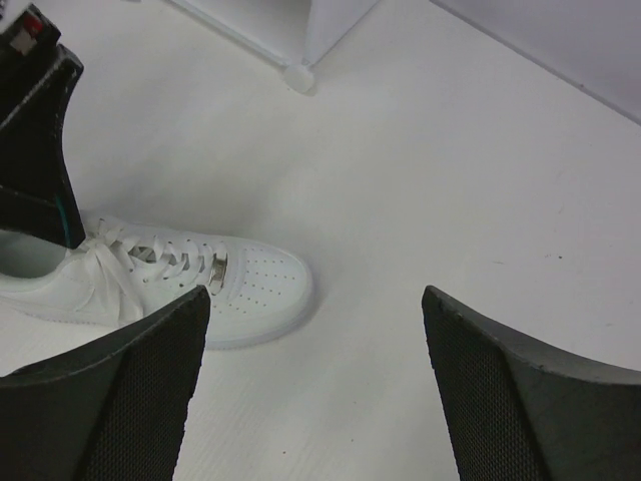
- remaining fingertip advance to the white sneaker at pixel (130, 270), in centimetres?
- About 8.9 cm
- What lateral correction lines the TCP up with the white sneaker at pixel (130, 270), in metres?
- 0.135 m left
